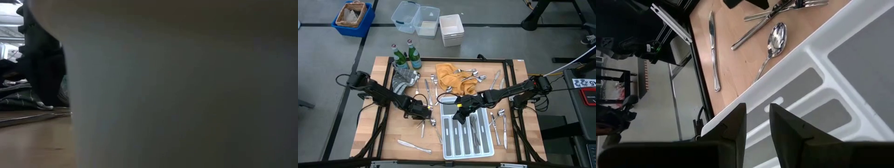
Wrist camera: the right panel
<question>What is the current distance between the fingertips and the spoon near column 772, row 44 (centimetres)?</question>
<answer>19.1cm</answer>
<question>distance left right from fingers to the knife near column 713, row 48 (centimetres)?</question>
<answer>9.2cm left</answer>
<question>Need the left-right offset of the white tray near column 838, row 61 wrt the fingertips. Give it in centimetres.</question>
<answer>12.2cm right</answer>
<question>How much further along its pointing direction must the tool tip go to reach the level of the knife near column 713, row 48 (centimetres)?</question>
<answer>31.2cm</answer>
<question>what's the forward distance to the white tray near column 838, row 61 from the fingertips along the approach axis
Give it in centimetres.</question>
<answer>11.5cm</answer>
